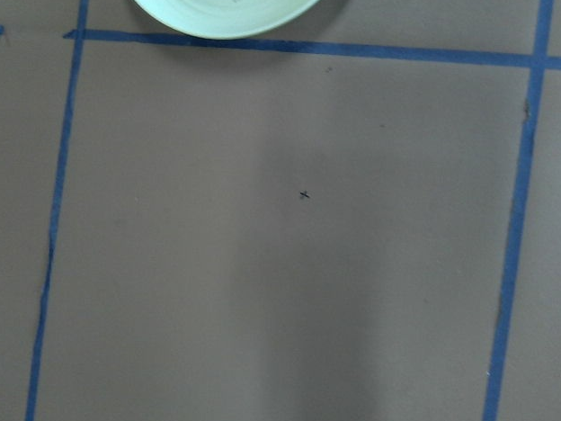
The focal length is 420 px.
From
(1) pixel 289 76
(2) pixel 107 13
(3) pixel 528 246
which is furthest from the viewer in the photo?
(2) pixel 107 13

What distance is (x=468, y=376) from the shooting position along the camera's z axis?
0.330 m

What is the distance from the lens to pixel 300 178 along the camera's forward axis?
14.08 inches

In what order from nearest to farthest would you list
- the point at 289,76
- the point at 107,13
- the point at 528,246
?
the point at 528,246, the point at 289,76, the point at 107,13

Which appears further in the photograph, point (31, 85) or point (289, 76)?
point (31, 85)

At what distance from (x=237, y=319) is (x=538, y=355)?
0.242 metres

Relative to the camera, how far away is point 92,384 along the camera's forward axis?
39.6 centimetres

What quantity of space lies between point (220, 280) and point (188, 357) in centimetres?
7.8

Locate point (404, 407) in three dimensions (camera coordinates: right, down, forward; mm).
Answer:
(101, 161, 340)

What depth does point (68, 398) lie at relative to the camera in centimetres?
40.1

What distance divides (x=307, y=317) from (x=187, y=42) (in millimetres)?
268

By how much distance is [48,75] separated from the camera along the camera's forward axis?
0.406m

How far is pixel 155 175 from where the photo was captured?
1.261ft

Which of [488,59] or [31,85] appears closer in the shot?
[488,59]

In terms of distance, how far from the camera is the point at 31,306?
1.346 ft

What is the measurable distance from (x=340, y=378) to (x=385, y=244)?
11.9cm

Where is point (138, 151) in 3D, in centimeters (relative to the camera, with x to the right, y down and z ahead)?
(-13.2, -5.5, 38.8)

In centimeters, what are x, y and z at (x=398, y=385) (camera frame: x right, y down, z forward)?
(9.7, 14.3, 34.1)

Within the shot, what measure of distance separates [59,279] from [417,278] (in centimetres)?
33.3

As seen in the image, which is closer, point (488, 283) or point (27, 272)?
point (488, 283)

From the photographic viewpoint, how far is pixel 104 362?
0.394m

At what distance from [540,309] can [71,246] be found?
41.3 cm

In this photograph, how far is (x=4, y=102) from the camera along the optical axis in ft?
1.366
